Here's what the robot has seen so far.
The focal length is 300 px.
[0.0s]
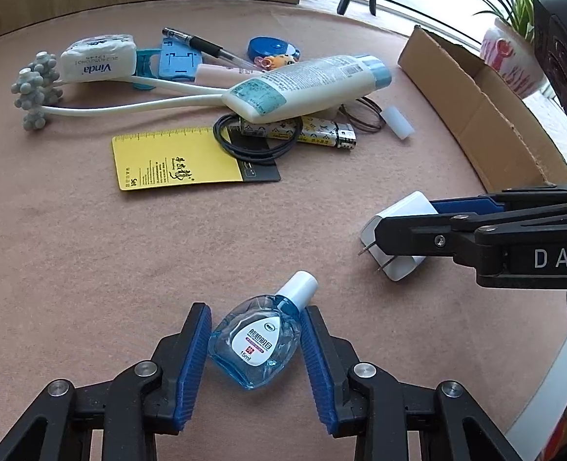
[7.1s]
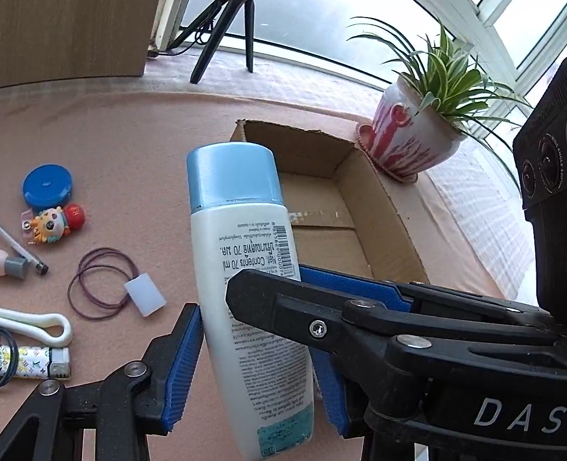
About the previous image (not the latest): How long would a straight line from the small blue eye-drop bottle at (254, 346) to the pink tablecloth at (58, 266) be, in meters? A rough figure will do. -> roughly 0.10m
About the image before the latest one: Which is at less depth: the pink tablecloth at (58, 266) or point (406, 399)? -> Point (406, 399) is in front.
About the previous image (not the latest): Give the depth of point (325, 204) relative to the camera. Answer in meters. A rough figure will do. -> Close to 0.18m.
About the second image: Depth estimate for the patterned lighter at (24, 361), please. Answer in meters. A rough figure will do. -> 0.13m.
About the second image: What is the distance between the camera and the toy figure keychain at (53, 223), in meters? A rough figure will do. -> About 0.19m from the camera.
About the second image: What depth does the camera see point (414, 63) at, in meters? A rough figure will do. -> Approximately 0.40m.
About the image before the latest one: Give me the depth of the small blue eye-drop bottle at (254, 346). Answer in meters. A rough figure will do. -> About 0.11m from the camera.
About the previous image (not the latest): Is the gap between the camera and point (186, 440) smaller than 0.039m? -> no
